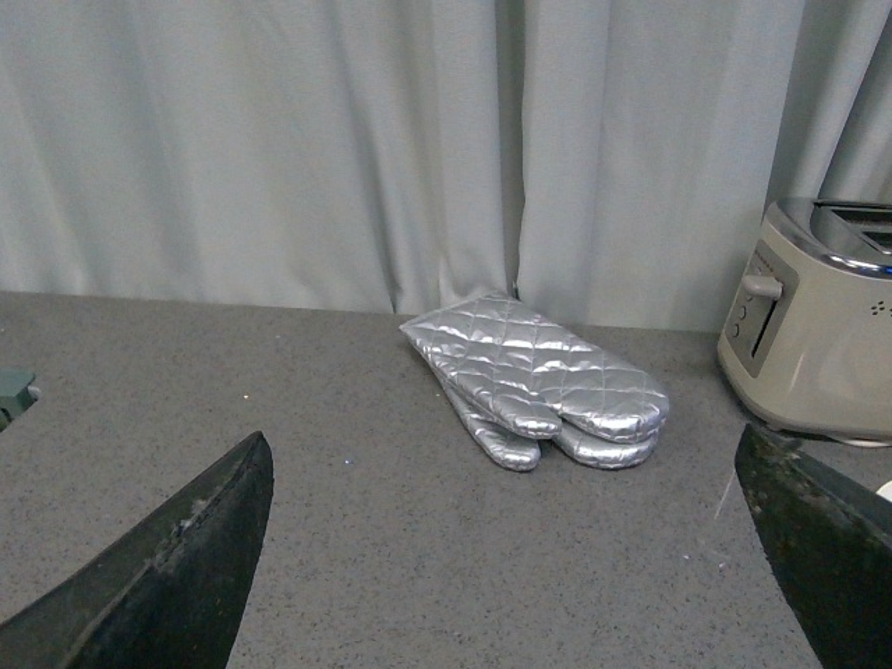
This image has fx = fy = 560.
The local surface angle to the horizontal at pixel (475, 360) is 6 degrees.
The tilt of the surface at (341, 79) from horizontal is 90 degrees.
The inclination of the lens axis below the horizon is 32 degrees.
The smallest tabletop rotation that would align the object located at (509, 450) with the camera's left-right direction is 49 degrees.
